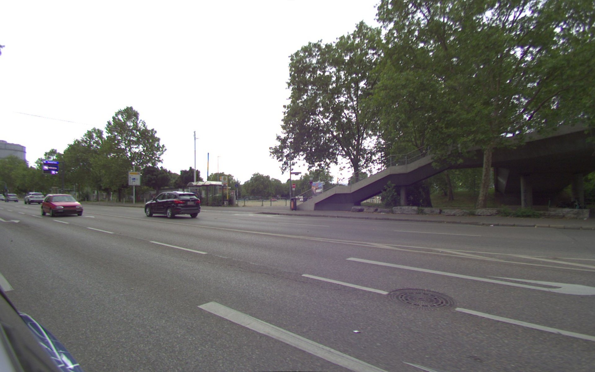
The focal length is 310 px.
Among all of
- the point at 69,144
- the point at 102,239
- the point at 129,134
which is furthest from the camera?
the point at 69,144

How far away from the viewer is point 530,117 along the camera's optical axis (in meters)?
17.2

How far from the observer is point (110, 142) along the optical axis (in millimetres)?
48936

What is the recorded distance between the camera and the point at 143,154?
46.5 metres

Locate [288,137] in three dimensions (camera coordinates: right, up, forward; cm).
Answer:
(-49, 459, 3090)

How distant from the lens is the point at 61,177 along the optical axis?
62595 mm

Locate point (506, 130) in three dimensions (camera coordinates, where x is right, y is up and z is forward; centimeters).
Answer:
(1109, 274, 1603)

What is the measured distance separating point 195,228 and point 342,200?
15681mm

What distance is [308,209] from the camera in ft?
85.0

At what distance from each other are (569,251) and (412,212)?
46.7 ft

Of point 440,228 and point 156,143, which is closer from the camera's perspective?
point 440,228

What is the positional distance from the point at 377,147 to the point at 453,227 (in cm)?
2134

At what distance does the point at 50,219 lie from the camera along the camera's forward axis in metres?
17.5

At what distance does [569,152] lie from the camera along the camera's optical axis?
64.3 feet

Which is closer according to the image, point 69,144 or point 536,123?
point 536,123

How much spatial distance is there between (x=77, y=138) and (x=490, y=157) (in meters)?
66.4

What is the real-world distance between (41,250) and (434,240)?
10.7 metres

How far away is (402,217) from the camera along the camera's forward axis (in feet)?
60.6

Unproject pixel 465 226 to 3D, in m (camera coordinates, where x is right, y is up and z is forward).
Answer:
(7.74, -1.83, 13.86)

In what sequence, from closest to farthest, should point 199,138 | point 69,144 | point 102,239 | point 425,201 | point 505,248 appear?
point 505,248 < point 102,239 < point 425,201 < point 199,138 < point 69,144

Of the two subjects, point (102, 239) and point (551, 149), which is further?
point (551, 149)

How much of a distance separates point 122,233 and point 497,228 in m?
15.0

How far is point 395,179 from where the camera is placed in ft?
79.3
